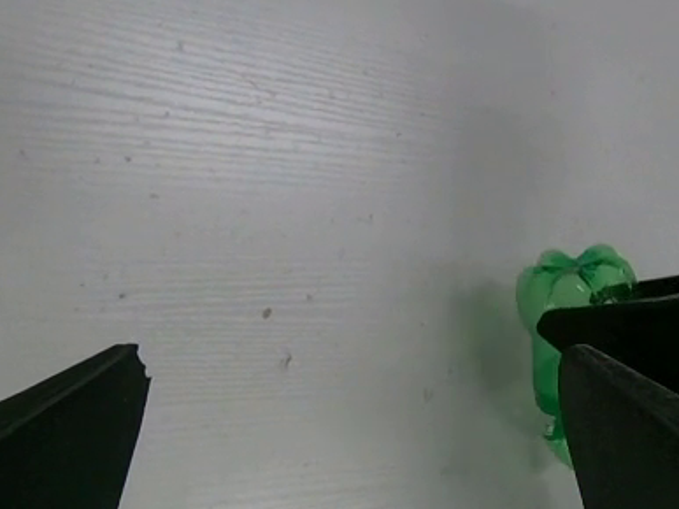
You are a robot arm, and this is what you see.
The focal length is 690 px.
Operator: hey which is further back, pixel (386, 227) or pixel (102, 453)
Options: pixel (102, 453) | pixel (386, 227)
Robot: pixel (386, 227)
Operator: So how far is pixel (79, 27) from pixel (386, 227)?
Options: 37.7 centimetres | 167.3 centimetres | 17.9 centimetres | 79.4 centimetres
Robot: 17.9 centimetres
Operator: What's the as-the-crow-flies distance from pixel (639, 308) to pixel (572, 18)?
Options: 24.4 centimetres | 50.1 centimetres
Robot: 24.4 centimetres
